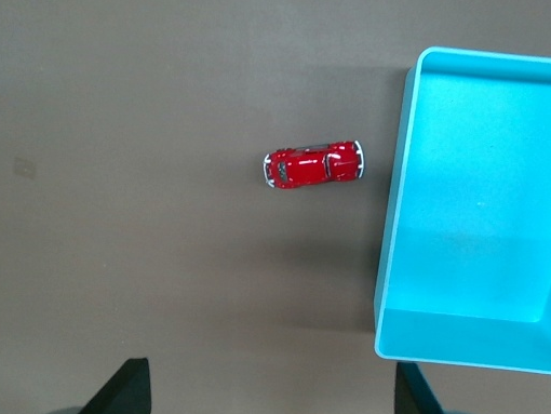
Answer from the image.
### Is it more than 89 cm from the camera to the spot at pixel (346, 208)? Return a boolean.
false

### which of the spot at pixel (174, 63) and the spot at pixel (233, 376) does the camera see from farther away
spot at pixel (233, 376)

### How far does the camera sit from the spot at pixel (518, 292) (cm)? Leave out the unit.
51.5

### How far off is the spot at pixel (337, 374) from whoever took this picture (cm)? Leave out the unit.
56.9

